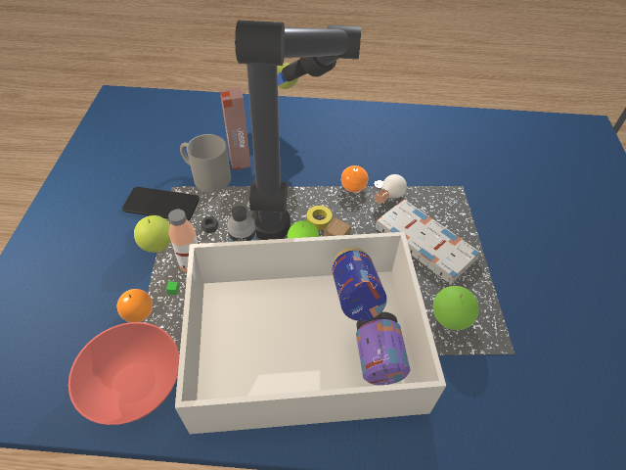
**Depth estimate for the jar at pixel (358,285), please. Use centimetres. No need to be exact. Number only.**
80

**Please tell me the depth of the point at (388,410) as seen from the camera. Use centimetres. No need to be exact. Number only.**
79

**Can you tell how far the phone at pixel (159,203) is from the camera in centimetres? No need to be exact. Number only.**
110

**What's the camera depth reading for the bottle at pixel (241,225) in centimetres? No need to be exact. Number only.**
94

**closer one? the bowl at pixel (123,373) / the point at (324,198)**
bowl at pixel (123,373)

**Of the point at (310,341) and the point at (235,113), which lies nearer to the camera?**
point at (310,341)

